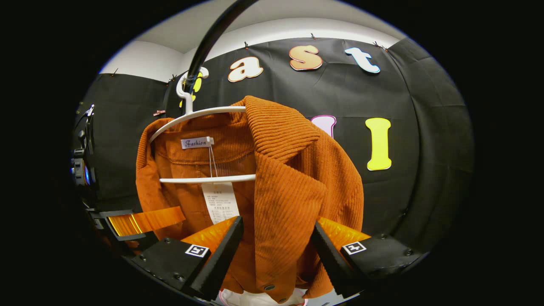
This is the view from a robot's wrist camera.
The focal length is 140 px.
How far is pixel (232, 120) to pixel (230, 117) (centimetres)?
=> About 0.4 cm.
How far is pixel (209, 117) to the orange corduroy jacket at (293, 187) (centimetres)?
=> About 13.7 cm.
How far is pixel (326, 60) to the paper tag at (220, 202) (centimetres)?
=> About 88.4 cm.
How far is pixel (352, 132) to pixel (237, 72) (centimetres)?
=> About 77.2 cm.
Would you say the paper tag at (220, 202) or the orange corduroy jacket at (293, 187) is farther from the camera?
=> My answer is the paper tag.
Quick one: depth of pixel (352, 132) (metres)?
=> 0.526 m.
